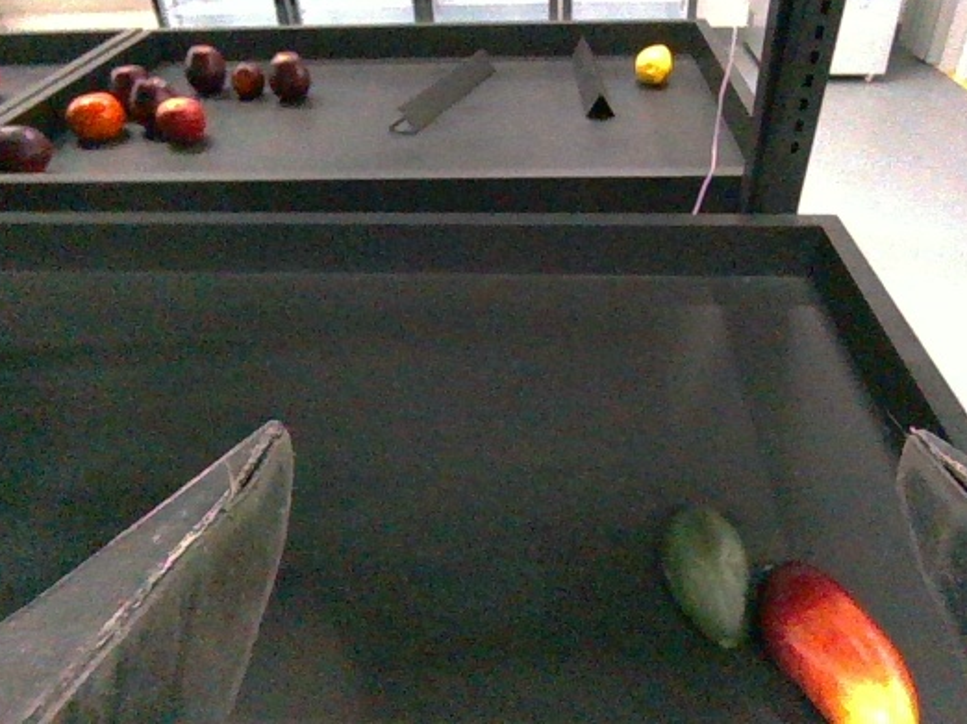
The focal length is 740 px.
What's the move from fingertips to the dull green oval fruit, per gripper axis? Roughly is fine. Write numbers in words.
right one hundred seven millimetres, then down three hundred thirty-two millimetres, then forward two hundred forty-nine millimetres
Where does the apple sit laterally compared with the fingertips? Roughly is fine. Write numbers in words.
right one hundred sixty-eight millimetres
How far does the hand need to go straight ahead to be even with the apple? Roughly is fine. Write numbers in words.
one hundred ninety-one millimetres
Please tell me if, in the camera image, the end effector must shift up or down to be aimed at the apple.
down
